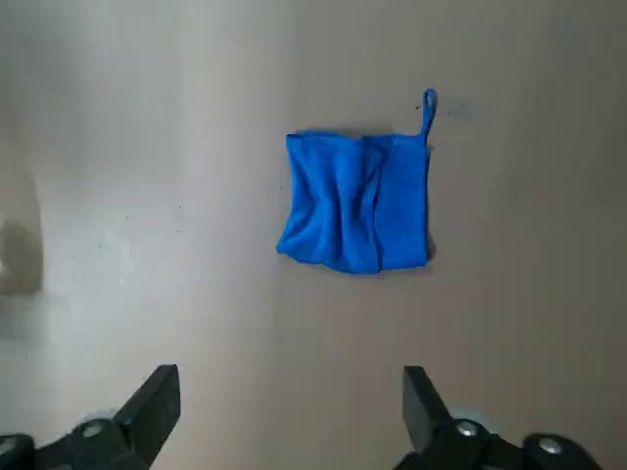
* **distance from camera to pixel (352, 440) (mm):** 490
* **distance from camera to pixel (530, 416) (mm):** 471
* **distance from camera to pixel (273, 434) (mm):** 493
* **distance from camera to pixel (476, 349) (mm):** 451
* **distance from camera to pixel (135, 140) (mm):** 407
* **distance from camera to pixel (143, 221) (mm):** 429
